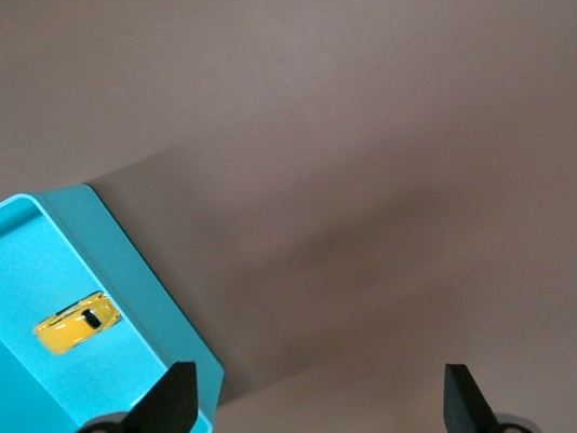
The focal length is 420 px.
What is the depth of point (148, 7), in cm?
43.7
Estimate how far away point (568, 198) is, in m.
0.52
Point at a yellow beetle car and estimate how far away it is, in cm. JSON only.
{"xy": [76, 323], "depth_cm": 49.8}
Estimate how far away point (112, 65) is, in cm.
45.1
